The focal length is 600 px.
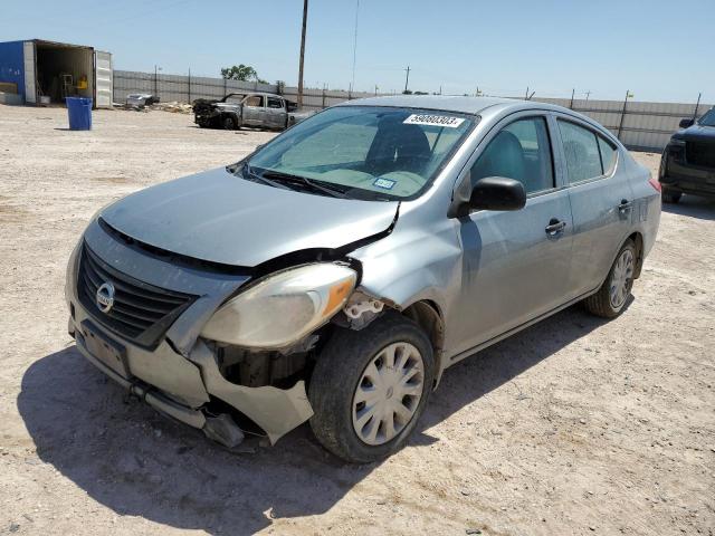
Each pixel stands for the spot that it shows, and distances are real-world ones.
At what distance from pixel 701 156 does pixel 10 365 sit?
1062 centimetres

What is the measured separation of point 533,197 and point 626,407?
1369 millimetres

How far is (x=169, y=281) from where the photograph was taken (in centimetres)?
243

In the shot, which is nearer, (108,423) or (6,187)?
(108,423)

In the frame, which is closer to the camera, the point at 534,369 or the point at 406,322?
the point at 406,322

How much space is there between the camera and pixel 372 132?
371 cm

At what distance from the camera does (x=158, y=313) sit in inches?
95.1

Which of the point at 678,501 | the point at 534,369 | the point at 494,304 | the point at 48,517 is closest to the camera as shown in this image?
the point at 48,517

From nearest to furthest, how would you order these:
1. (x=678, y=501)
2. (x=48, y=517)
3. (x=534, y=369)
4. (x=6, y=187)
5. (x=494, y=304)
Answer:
(x=48, y=517) → (x=678, y=501) → (x=494, y=304) → (x=534, y=369) → (x=6, y=187)

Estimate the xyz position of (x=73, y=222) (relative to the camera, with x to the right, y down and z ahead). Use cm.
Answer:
(-317, -50, 669)

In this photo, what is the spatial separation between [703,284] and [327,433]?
5.08 meters

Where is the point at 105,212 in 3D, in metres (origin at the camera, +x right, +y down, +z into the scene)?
(-1.33, -0.29, 3.16)

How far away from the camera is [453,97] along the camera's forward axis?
12.6ft

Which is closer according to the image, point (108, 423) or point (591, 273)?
point (108, 423)

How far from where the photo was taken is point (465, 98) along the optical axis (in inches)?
149

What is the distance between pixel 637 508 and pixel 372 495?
1.19 m

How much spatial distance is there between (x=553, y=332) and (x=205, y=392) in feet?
10.2

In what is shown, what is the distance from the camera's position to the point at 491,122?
3.36 m

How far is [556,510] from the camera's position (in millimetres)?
2609

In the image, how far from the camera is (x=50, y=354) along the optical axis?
3613 millimetres

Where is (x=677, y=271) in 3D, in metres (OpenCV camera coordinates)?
(3.48, 0.04, 6.52)

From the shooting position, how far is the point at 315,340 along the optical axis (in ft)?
8.15

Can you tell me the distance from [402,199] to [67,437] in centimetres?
195
